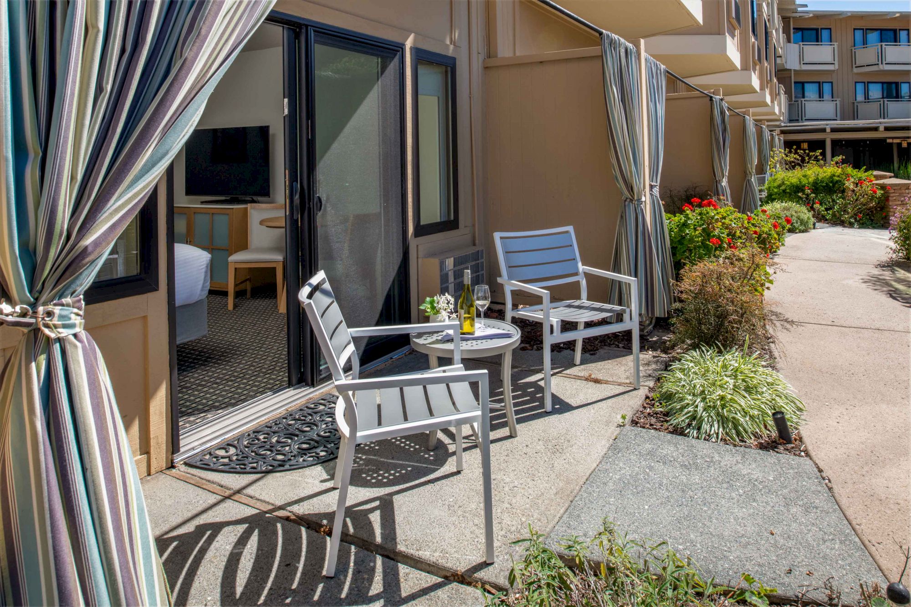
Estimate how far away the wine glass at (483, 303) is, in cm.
363.7
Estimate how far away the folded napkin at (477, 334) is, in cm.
364.0
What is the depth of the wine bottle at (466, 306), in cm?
362.3
